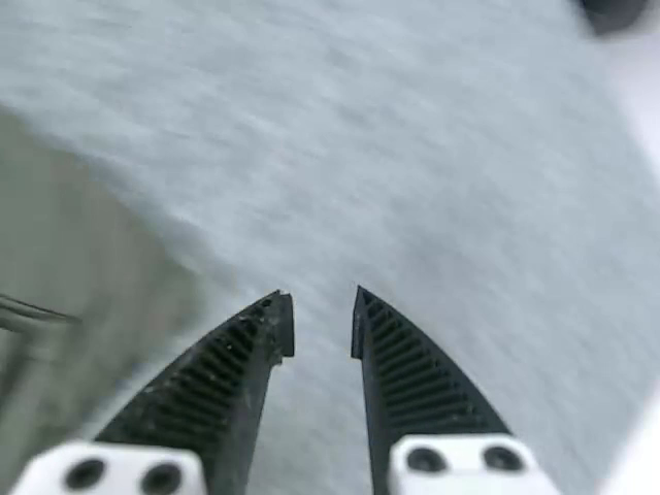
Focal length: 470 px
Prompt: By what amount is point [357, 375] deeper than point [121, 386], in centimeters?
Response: 4.6 centimetres.

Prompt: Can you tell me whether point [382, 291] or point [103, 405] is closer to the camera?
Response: Point [103, 405].

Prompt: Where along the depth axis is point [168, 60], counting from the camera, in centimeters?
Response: 20.7 centimetres.

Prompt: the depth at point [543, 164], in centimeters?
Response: 29.4 centimetres.

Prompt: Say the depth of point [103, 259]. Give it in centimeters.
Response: 20.9 centimetres.

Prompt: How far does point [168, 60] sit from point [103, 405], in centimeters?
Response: 16.0 centimetres.

